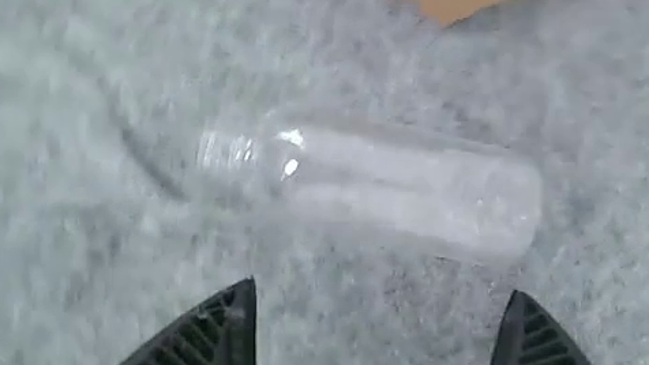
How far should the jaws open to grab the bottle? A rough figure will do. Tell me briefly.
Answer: The bottle is approximately 4 centimetres in width.
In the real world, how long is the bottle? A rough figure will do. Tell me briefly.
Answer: The longest visible dimension of the bottle is 14 centimetres.
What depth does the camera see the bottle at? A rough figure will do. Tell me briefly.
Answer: From where the picture was taken, the bottle is about 24 centimetres away.
